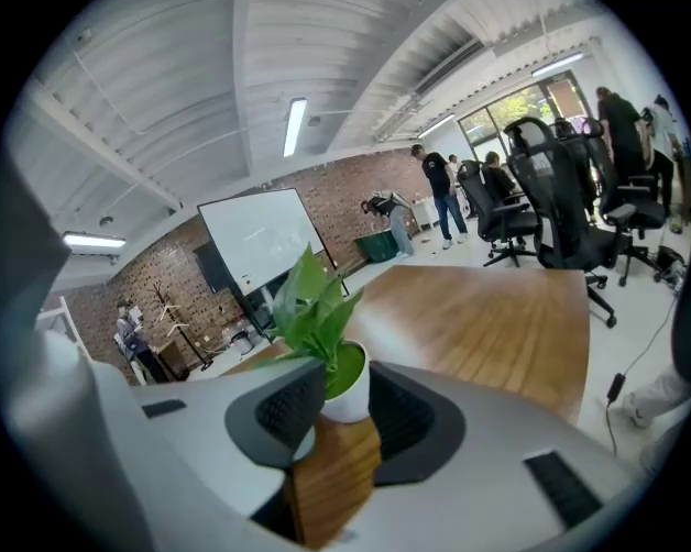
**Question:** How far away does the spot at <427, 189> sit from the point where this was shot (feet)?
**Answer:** 14.8 ft

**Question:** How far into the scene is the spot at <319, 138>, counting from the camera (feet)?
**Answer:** 9.6 ft

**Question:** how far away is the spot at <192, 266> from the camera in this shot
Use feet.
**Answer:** 8.0 ft

